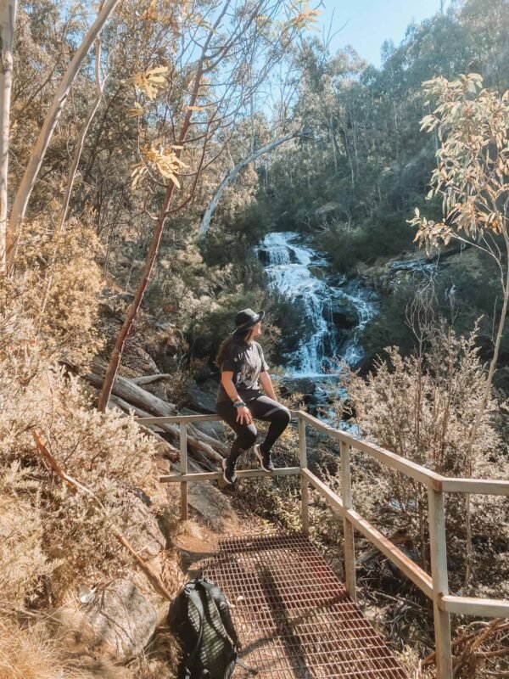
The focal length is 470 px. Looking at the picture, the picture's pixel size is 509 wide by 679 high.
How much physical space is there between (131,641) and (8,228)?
403cm

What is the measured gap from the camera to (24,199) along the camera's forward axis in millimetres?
5160

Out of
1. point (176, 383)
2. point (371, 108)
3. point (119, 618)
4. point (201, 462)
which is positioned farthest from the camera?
point (371, 108)

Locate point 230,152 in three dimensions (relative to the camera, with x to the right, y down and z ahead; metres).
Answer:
(-1.31, -10.10, 25.41)

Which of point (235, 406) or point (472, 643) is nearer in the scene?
point (472, 643)

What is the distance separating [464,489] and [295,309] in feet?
52.6

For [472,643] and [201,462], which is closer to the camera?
[472,643]

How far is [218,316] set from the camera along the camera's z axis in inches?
578

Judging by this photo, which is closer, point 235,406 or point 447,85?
point 235,406

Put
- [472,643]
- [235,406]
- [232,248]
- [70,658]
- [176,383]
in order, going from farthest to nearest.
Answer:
1. [232,248]
2. [176,383]
3. [235,406]
4. [472,643]
5. [70,658]

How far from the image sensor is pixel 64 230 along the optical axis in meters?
6.23

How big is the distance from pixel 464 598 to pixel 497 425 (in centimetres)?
589

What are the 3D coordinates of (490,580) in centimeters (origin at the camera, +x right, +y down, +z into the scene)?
(228, 232, 454)

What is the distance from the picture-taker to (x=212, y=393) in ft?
41.9

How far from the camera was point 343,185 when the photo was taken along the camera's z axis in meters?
35.9

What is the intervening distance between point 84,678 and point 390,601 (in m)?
3.51

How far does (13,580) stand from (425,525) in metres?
4.01

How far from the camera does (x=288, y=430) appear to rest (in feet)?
24.8

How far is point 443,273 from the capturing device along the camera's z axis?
19094mm

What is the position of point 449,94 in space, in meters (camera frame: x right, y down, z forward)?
(2.35, -2.95, 5.67)

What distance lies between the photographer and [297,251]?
2797 centimetres

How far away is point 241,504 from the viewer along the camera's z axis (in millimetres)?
6141

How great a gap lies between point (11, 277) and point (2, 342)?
139cm
